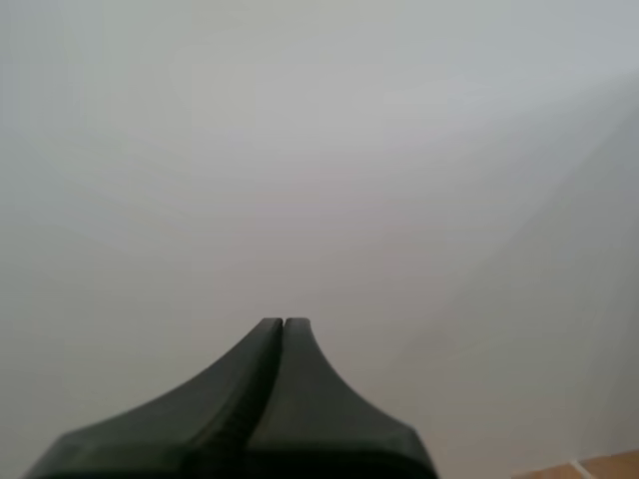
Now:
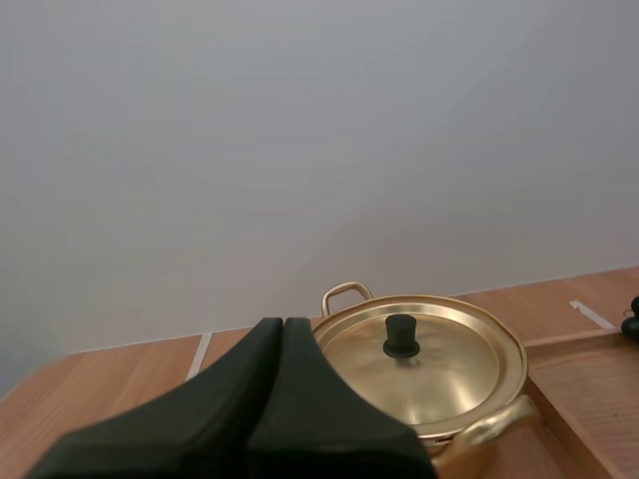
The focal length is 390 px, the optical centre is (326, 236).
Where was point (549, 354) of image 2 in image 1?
out of view
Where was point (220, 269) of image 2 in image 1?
out of view
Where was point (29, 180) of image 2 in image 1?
[46, 423]
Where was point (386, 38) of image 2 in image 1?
[344, 316]
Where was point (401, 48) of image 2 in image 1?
[355, 322]
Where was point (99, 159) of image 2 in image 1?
[112, 404]
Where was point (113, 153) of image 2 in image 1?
[125, 399]
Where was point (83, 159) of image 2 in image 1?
[98, 404]
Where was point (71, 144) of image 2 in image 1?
[91, 393]
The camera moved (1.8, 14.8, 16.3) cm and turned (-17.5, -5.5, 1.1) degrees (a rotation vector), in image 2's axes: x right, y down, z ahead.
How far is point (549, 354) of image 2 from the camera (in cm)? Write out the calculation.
In image 1: out of view, so can't triangulate
Depth by eye: about 35.8 cm
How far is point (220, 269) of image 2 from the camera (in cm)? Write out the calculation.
In image 1: out of view, so can't triangulate
Depth by eye: about 47.9 cm
